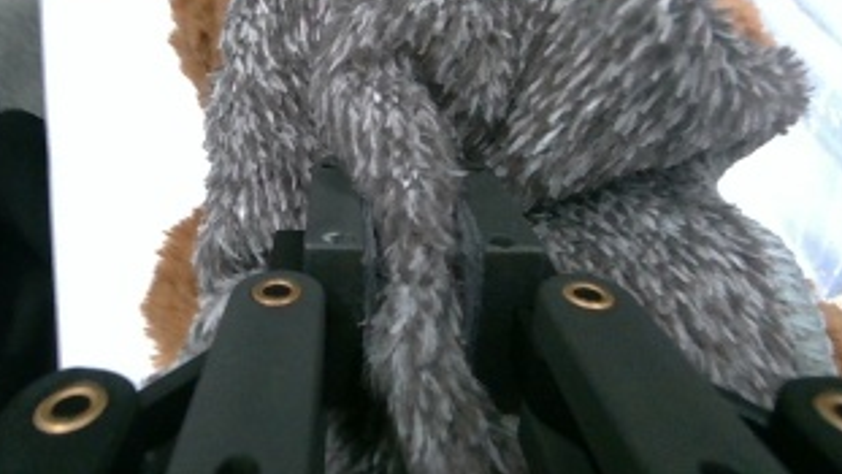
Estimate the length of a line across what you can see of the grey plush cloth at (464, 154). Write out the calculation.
True size ~ 9.2 cm
Edge pixels: (209, 154), (740, 154)
Size in pixels = 740 - 209 = 531 px
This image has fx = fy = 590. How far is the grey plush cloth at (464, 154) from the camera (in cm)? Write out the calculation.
Distance from the camera = focal length * true size / size in pixels = 590 * 9.2 / 531 = 10.2 cm
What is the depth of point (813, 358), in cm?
8.8
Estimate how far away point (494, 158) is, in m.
0.098
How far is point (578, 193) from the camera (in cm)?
10.1
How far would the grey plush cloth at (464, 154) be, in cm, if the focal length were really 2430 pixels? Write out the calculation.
Distance from the camera = focal length * true size / size in pixels = 2430 * 9.2 / 531 = 42.1 cm
